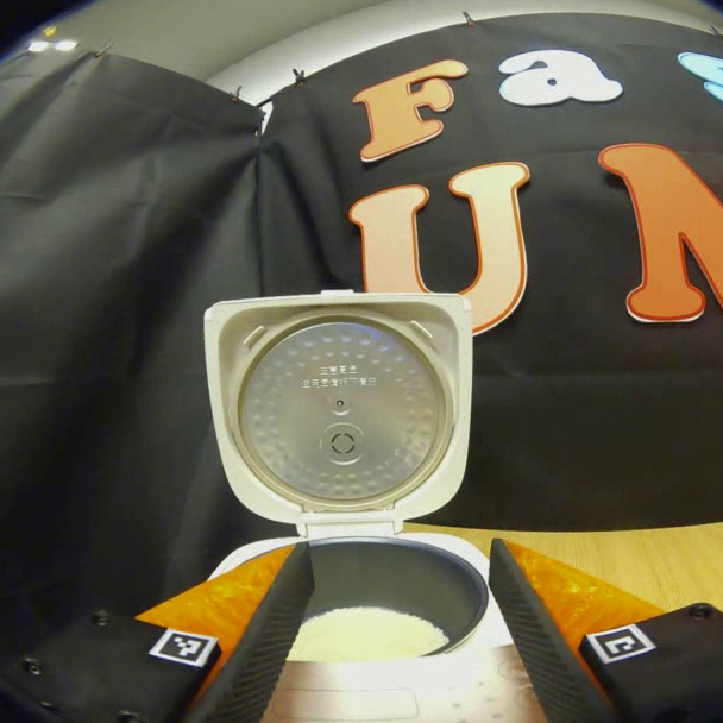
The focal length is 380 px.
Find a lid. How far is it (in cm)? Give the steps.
Position in the image: (334, 364)
Edge pixels: (213, 420), (469, 406)
Apparent span = sqrt((469 - 213)**2 + (420 - 406)**2) = 256 px
True span ~ 24.1 cm
Distance = focal length * true span / apparent span = 380 * 24.1 / 256 = 35.8 cm
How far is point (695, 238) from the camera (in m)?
0.362
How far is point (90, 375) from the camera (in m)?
0.507
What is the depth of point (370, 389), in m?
0.344
